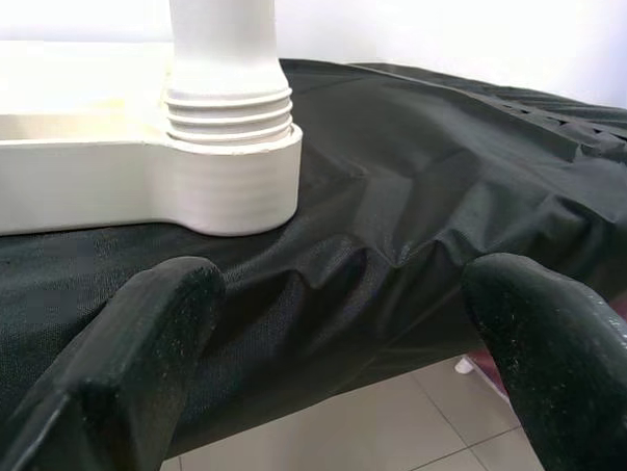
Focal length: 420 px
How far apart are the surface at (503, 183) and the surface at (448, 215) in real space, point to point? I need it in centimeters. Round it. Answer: 4cm
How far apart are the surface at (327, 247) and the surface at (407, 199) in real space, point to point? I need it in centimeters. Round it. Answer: 6cm
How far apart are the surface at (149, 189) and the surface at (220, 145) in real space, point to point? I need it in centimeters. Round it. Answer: 4cm
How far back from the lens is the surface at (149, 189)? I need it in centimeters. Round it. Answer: 17cm
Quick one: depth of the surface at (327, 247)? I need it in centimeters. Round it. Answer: 16cm
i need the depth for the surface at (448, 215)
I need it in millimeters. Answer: 179mm
